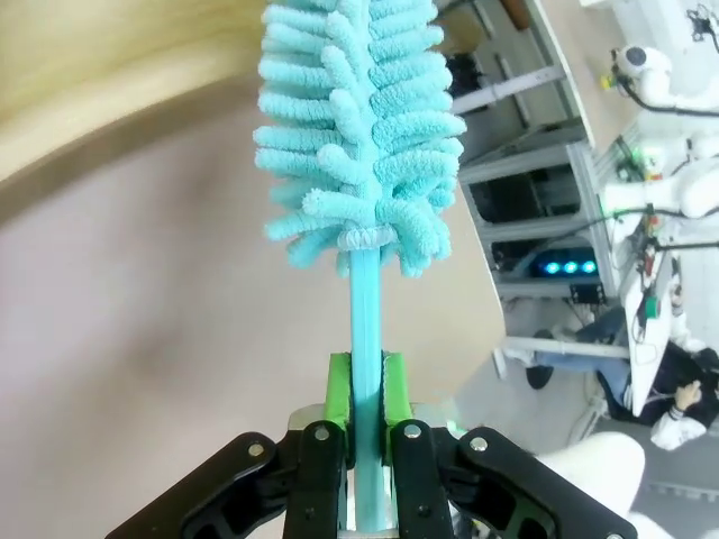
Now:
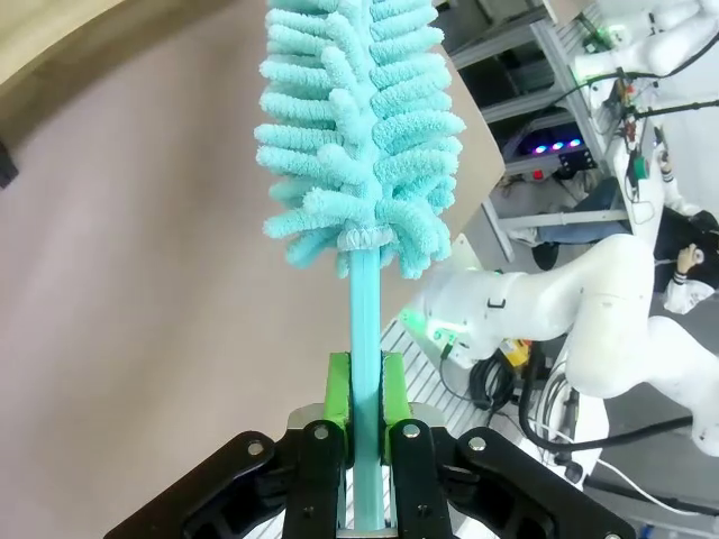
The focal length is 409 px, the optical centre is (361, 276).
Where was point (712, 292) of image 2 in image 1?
[703, 431]
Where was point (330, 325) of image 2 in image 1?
hidden
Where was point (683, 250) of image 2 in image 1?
[683, 387]
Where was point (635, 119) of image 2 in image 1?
[655, 252]
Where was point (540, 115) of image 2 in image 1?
[559, 238]
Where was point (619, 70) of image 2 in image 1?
[649, 206]
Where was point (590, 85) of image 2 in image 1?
[616, 218]
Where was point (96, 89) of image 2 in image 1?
[40, 211]
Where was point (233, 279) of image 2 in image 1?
[168, 453]
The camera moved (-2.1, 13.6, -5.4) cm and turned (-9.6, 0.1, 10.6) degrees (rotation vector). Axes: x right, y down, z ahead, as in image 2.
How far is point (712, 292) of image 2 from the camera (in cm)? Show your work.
Match in image 1: (703, 431)
Lens distortion: too large to triangulate
Depth ~ 165.2 cm
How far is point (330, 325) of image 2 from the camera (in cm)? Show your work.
Match in image 1: hidden, so can't triangulate
Depth ~ 47.7 cm
